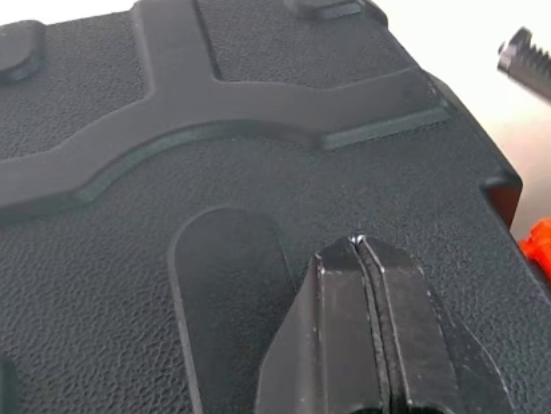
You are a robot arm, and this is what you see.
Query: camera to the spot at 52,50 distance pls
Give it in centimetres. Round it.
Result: It's about 16 centimetres away.
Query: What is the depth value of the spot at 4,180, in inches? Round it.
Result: About 5 inches.
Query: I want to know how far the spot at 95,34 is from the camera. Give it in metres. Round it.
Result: Around 0.17 metres.
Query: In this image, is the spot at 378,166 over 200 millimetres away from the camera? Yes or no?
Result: no
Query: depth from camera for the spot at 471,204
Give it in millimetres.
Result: 116 millimetres.
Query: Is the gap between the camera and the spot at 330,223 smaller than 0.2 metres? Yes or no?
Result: yes
